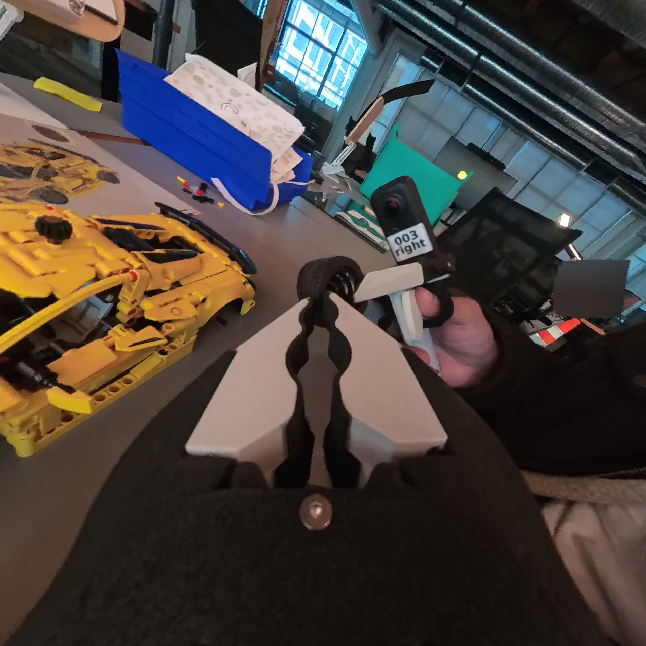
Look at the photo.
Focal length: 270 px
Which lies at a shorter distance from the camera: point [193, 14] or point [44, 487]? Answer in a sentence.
For point [193, 14] versus point [44, 487], closer to the camera is point [44, 487].
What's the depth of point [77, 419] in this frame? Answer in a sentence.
The z-distance from the camera to point [77, 419] is 13.9 centimetres.
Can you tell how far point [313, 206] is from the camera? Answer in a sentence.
The distance from the camera to point [313, 206] is 71.1 centimetres.
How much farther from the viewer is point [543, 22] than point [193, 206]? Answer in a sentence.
With point [193, 206] set to zero depth, point [543, 22] sits at 318.3 centimetres.
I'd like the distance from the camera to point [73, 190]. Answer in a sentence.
In this image, the depth of point [73, 190] is roughly 27.4 centimetres.
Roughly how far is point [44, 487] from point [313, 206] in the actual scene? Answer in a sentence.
The 3D distance between point [44, 487] and point [313, 206] comes to 70.8 centimetres.
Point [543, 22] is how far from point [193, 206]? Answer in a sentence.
The 3D distance between point [193, 206] and point [543, 22] comes to 583.7 centimetres.
